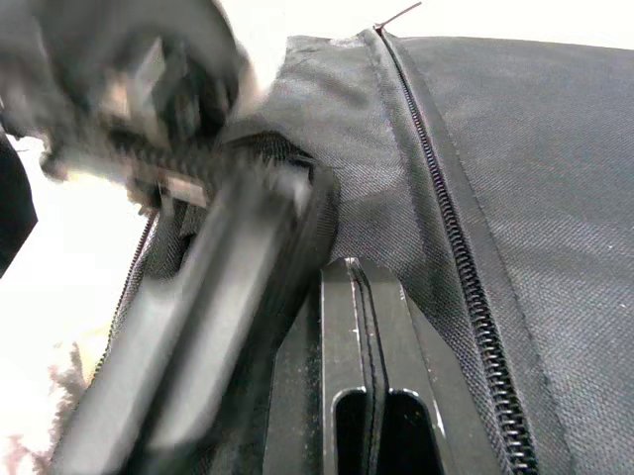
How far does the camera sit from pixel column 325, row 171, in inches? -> 4.5 inches
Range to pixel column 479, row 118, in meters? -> 0.141 meters
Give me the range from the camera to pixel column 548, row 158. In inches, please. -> 4.8 inches
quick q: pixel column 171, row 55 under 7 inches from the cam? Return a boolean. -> true
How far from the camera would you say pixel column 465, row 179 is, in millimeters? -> 115 millimeters
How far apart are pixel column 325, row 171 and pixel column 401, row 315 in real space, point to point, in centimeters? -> 5.7 centimeters
